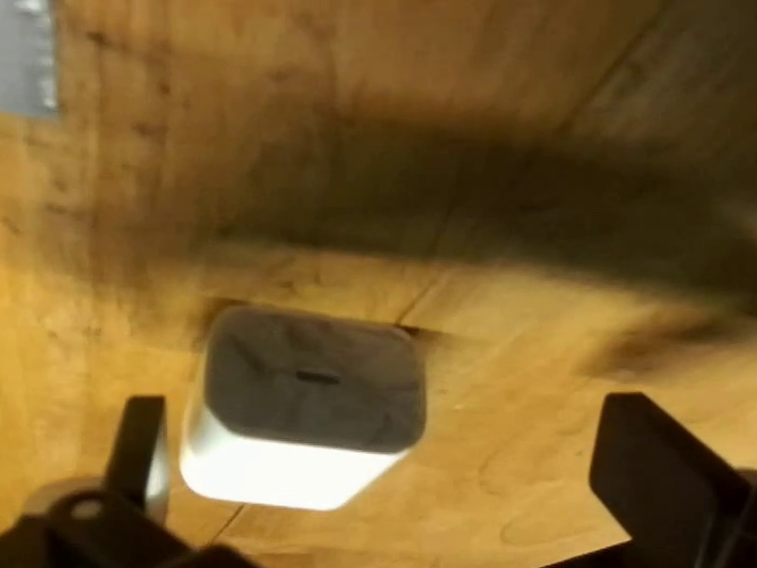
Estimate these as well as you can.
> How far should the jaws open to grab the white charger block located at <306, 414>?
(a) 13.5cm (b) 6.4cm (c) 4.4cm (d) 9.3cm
(c)
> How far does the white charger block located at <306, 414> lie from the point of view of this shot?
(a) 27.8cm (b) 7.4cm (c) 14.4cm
(c)
